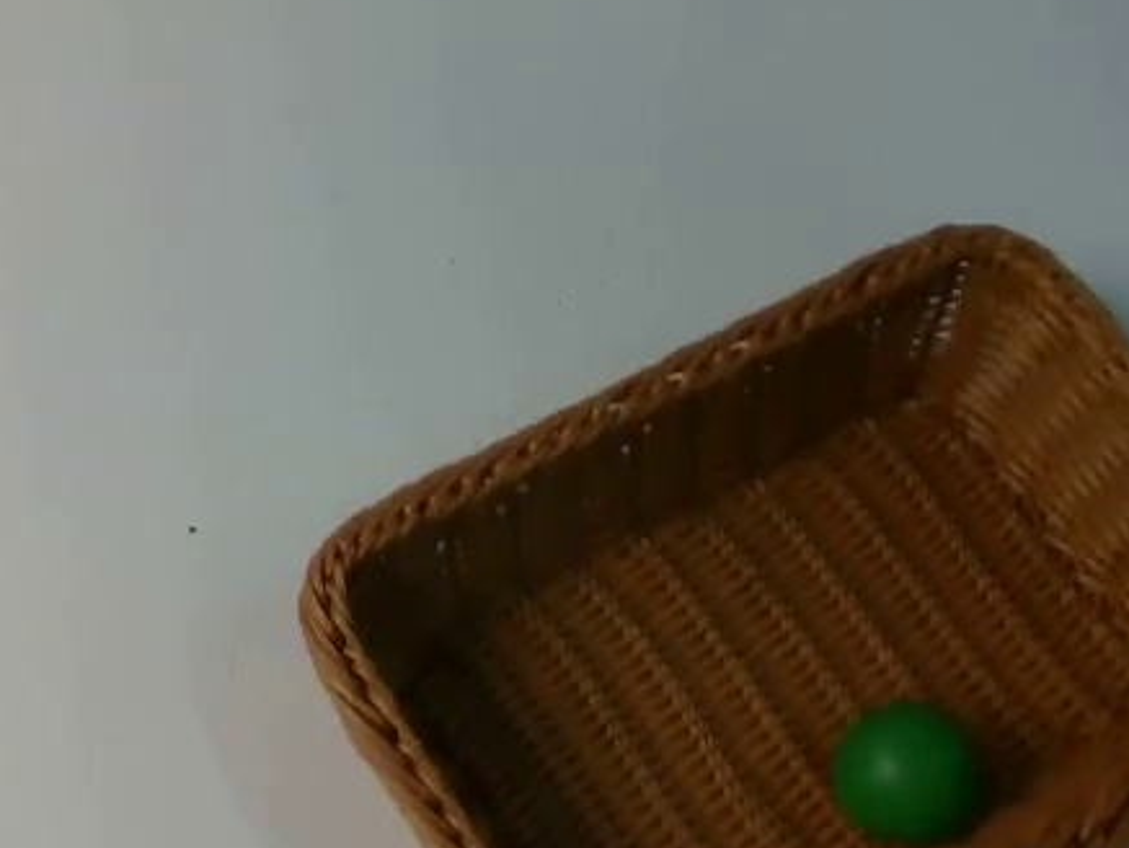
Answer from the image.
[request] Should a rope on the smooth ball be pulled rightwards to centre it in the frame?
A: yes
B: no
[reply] B: no
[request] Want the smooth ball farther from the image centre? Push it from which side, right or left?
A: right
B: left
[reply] B: left
